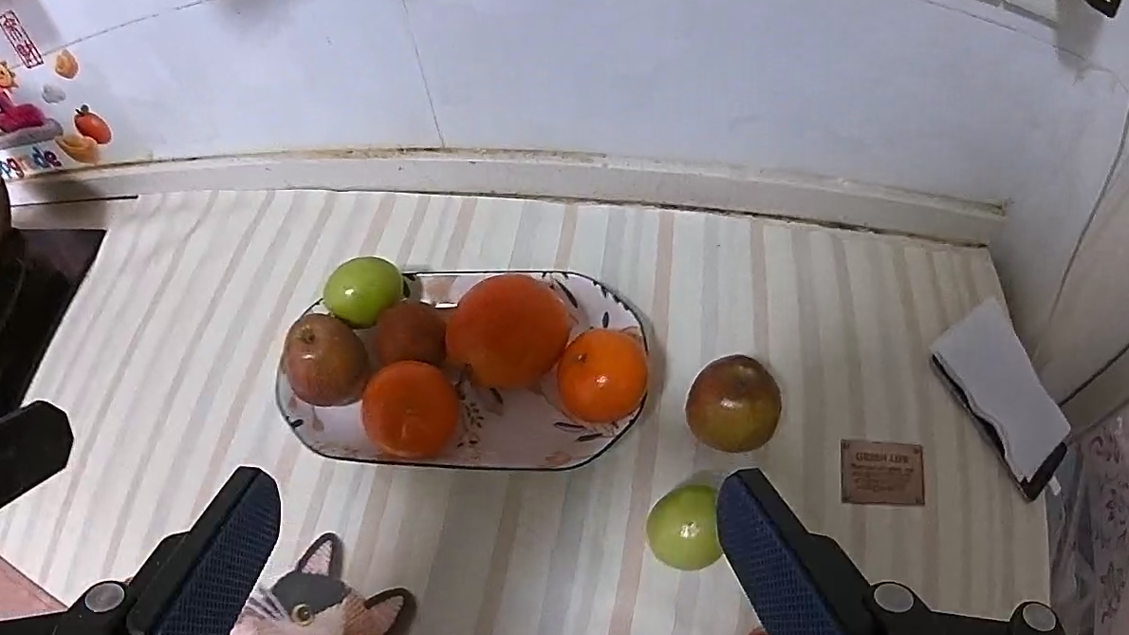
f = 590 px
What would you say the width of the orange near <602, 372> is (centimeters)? roughly 5.8 cm
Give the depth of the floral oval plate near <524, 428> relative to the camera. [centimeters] Around 40.8 cm.
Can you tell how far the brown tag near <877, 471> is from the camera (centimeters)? Somewhere near 35.2 cm.
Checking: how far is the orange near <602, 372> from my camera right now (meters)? Depth: 0.367 m.
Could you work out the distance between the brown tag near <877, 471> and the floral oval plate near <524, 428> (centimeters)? They're about 26.6 cm apart.
